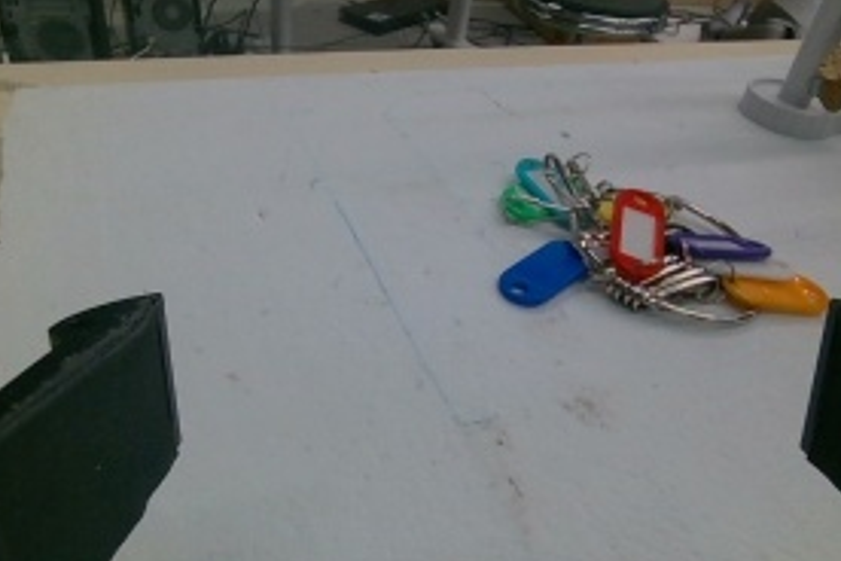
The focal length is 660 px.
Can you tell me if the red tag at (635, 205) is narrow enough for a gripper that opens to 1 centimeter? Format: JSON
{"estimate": false}
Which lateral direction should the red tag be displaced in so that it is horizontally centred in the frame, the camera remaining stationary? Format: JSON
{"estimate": "left"}
